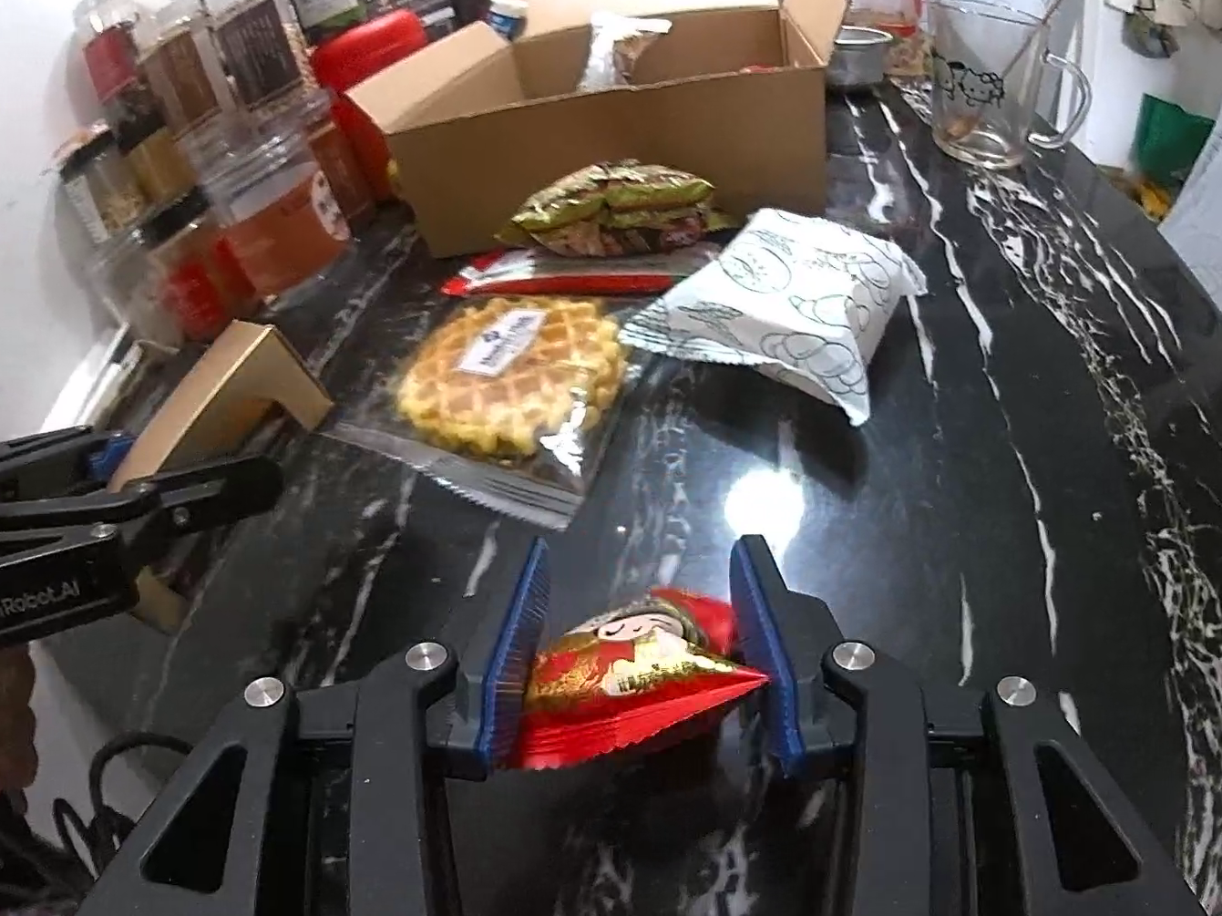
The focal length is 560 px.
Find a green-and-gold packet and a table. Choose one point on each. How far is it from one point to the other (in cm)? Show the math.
Green-and-gold packet: at (621, 213), depth ≈ 22.3 cm
Table: at (971, 414), depth ≈ 17.8 cm
Offset in the image plane ≈ 15.2 cm
Depth offset = 22.3 − 17.8 = 4.5 cm
Total distance = √(offset in the image plane² + depth offset²) = √(15.2² + 4.5²) = 15.9 cm
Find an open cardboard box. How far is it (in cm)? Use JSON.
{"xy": [616, 140], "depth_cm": 25.1}
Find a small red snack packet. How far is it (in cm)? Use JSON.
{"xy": [643, 680], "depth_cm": 8.0}
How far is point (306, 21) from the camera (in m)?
0.299
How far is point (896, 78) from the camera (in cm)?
46.2
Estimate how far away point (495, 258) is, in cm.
29.6
